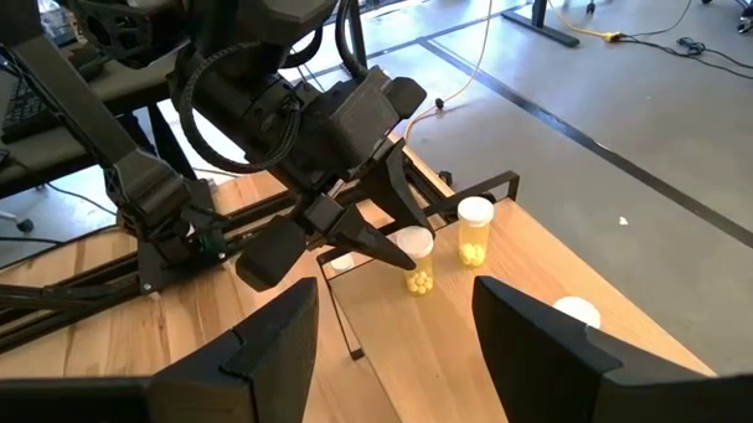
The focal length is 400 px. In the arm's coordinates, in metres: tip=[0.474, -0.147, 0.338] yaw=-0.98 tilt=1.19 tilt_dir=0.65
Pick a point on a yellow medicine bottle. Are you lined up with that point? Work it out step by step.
Yellow medicine bottle: at (475, 209)
Going straight down, the gripper lands: below the image
Gap right in the image ≈ 0.058 m
Gap up in the image ≈ 0.167 m
Image right, in the arm's axes = (cos(yaw), sin(yaw)) = (cos(-0.98), sin(-0.98)) = (0.557, -0.830)
Image up, in the arm's axes = (-sin(yaw), cos(yaw)) = (0.830, 0.557)
Move = gap right * image right + gap up * image up = 0.058 * (0.557, -0.830) + 0.167 * (0.830, 0.557) = (0.171, 0.045) m
New position = tip + move = (0.474, -0.147) + (0.171, 0.045) = (0.645, -0.102) m
Length of the move = sqrt(0.171^2 + 0.045^2) = 0.177 m
Lined up (within 0.02 m)? 0.177 >= 0.02, so no
